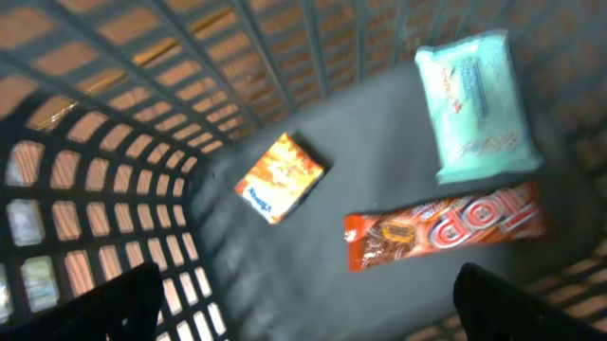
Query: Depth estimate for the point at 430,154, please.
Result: 298 millimeters
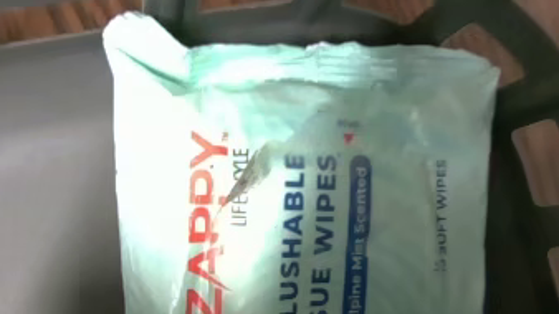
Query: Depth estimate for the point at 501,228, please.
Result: 129 millimeters
